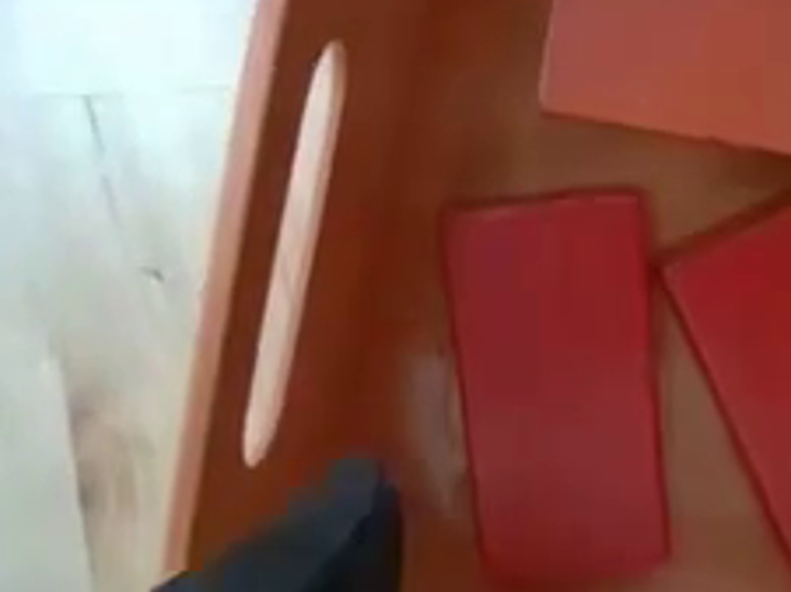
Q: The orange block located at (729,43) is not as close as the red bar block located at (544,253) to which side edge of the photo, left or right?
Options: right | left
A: left
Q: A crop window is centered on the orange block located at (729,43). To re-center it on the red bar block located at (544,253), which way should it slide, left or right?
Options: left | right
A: left
